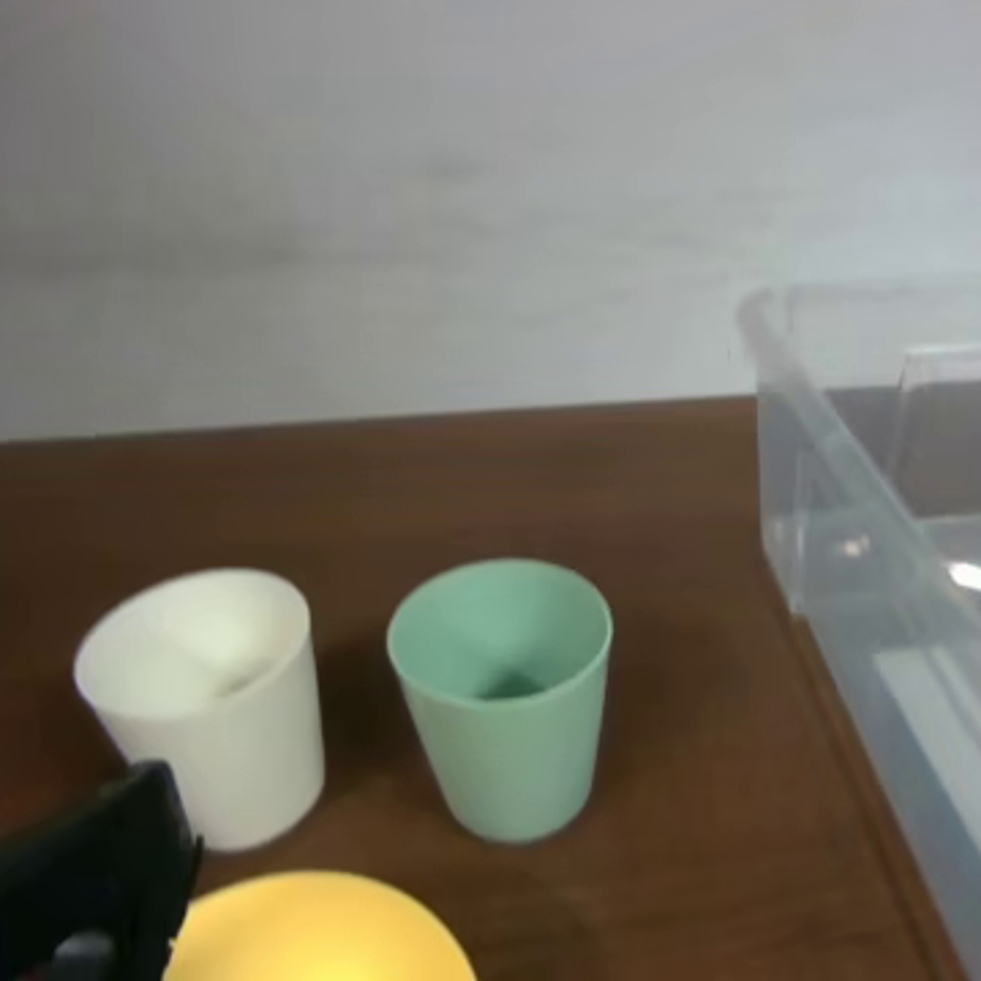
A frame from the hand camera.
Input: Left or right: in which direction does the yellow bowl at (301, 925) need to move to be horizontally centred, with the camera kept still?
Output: Right.
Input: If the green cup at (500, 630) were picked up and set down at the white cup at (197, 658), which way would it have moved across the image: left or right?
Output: Left.
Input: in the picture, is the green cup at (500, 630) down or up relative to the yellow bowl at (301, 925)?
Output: Up.
